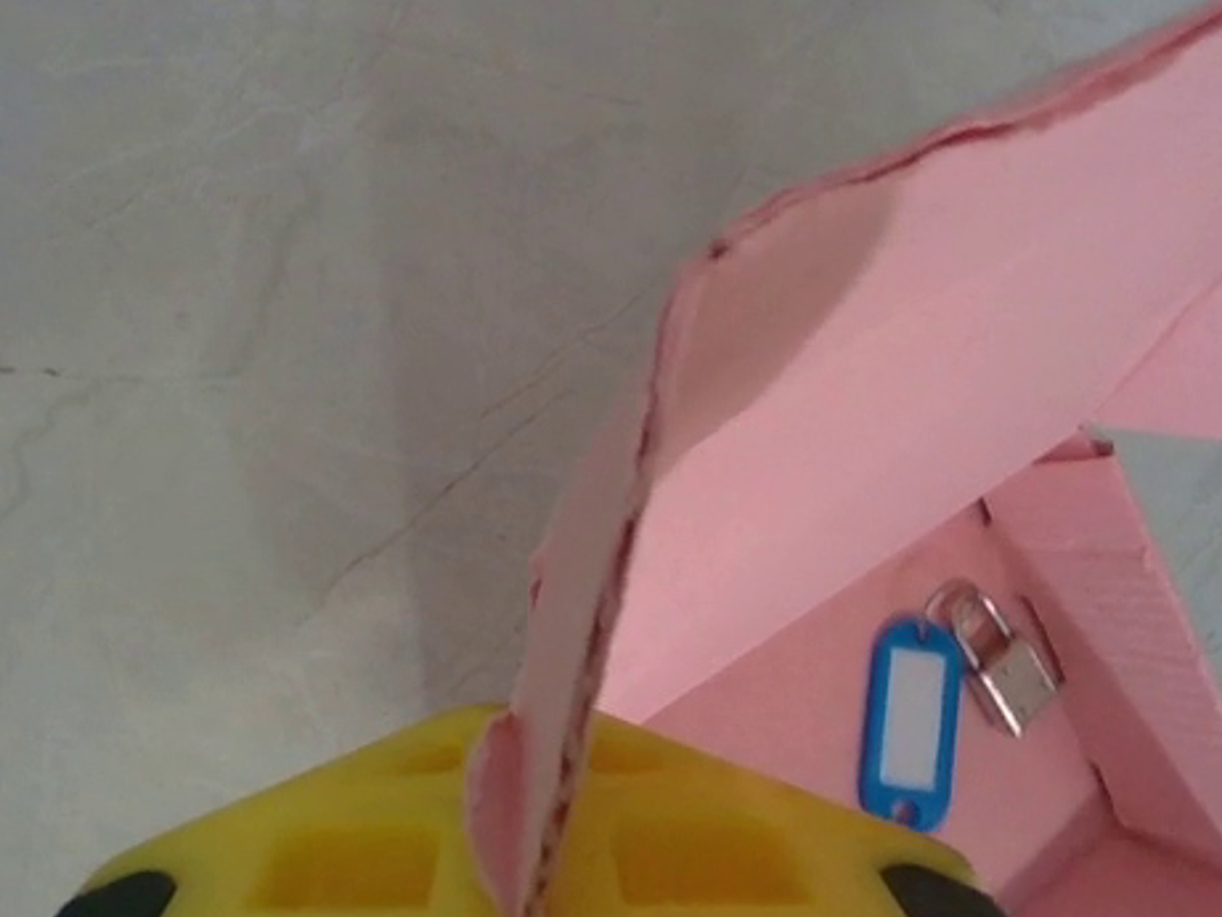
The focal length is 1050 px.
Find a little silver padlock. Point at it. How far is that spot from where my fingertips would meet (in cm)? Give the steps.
Where the fingertips would meet: at (521, 763), depth: about 9.3 cm
Little silver padlock: at (1013, 682), depth: about 24.6 cm
Forward = object depth - fingertip depth = 24.6 - 9.3 = 15.3 cm
Right of the fingertips: about 11.9 cm
Down from the fingertips: about 3.9 cm
Distance = sqrt(forward^2 + right^2 + down^2) = sqrt(15.3^2 + 11.9^2 + 3.9^2) = 19.8 cm
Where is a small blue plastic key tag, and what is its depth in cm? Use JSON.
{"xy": [913, 669], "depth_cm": 23.9}
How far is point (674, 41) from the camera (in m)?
0.245
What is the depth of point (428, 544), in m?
0.207
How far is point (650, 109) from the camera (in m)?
0.240
